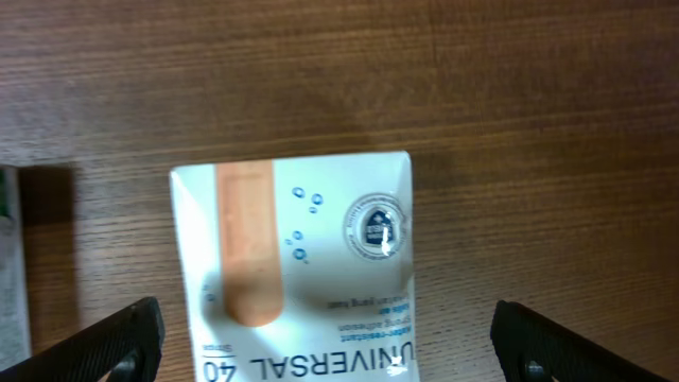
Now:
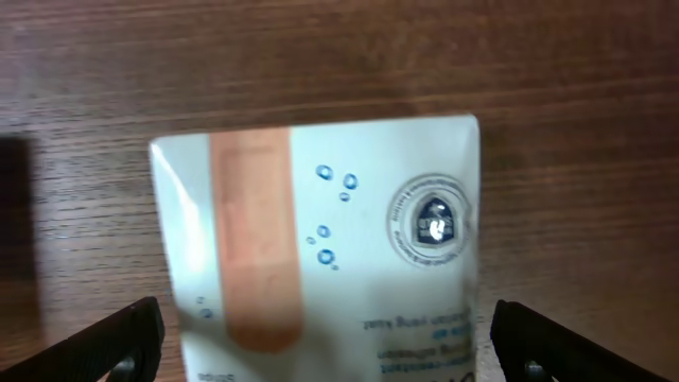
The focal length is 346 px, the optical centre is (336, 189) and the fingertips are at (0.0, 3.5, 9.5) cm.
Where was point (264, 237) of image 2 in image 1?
[254, 239]
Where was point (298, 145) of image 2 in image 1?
[279, 173]
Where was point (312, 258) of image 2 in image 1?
[289, 255]
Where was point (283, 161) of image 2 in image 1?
[269, 184]
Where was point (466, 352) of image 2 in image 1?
[404, 325]
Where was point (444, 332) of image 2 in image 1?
[387, 310]
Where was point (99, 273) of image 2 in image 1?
[128, 276]
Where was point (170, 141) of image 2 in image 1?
[185, 169]
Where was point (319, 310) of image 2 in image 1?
[295, 293]
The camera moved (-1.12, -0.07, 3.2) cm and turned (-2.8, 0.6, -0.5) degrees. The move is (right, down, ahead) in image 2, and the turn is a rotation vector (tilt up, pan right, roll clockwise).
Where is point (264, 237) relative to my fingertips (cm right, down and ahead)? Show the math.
Same point in image 1: (254, 239)
Lens distortion: small
Corrected for the turn = (254, 239) rotated by (2.8, -0.6, 0.5) degrees = (250, 221)
Shift in y = 221 - 237 = -16 px
Pixels from centre = 221 - 189 = 32 px
Depth = (focal length * move down - pixels from centre * move ahead) / shift = (346 * (-0.07) - 32 * 3.2) / (-16) = (-24.22 - 102.4) / (-16) = -126.62 / (-16) = 7.9 cm
Right of the camera = (x - centre x) * depth / focal length = (264 - 336) * 7.9 / 346 = -1.6 cm
Down from the camera = (y - centre y) * depth / focal length = (237 - 189) * 7.9 / 346 = 1.1 cm
Offset = (right, down, depth) - fingertips = (-1.6, 1.1, 7.9) - (0.0, 3.5, 9.5) = (-1.6, -2.4, -1.6) cm
Between the fingers? no
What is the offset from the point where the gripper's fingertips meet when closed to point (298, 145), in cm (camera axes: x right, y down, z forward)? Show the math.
Same point in image 1: (279, 173)
Lens distortion: small
Corrected for the turn = (279, 173) rotated by (2.8, -0.6, 0.5) degrees = (275, 155)
Shift in x = 275 - 298 = -23 px
Pixels from centre = 275 - 336 = -61 px
Depth = (focal length * move right - pixels from centre * move ahead) / shift = (346 * (-1.12) - (-61) * 3.2) / (-23) = (-387.52 - (-195.2)) / (-23) = -192.32 / (-23) = 8.4 cm
Right of the camera = (x - centre x) * depth / focal length = (298 - 336) * 8.4 / 346 = -0.9 cm
Down from the camera = (y - centre y) * depth / focal length = (145 - 189) * 8.4 / 346 = -1.1 cm
Offset = (right, down, depth) - fingertips = (-0.9, -1.1, 8.4) - (0.0, 3.5, 9.5) = (-0.9, -4.6, -1.1) cm
Between the fingers? no
